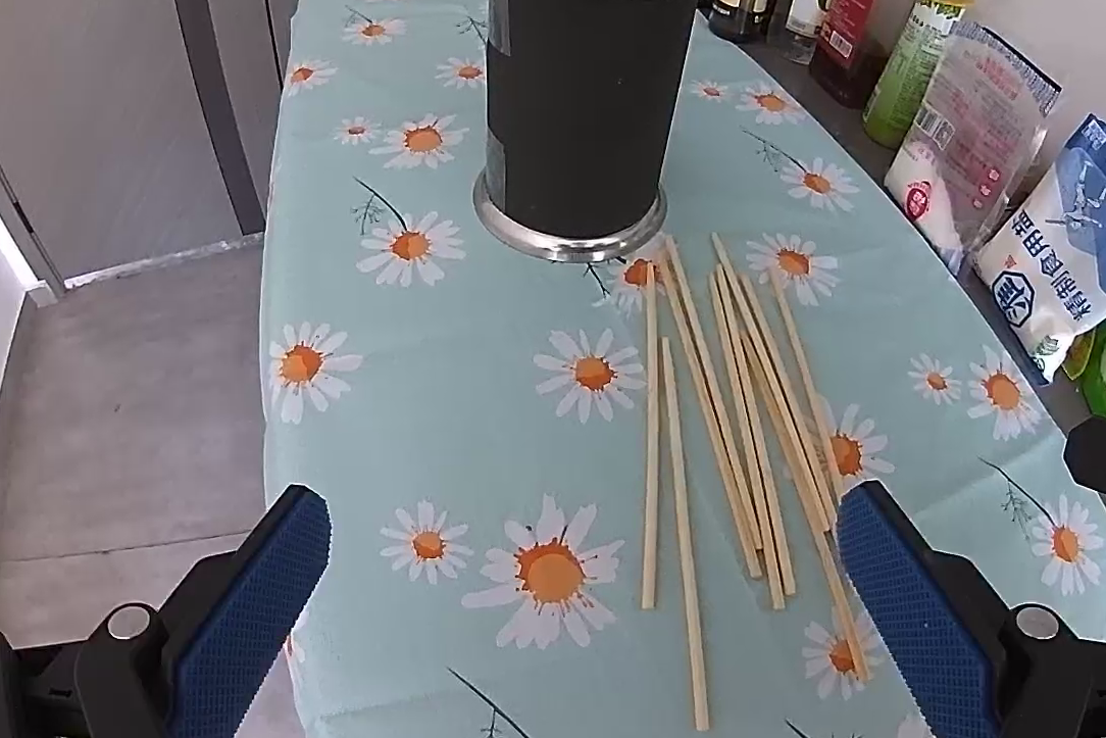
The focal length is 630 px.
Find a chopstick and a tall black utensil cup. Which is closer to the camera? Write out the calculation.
Chopstick: at (674, 426), depth ≈ 29.4 cm
Tall black utensil cup: at (589, 11), depth ≈ 25.3 cm
Depths: 25.3 < 29.4
Answer: tall black utensil cup
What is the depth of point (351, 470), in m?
0.264
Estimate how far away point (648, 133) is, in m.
0.319
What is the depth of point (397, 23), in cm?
54.2
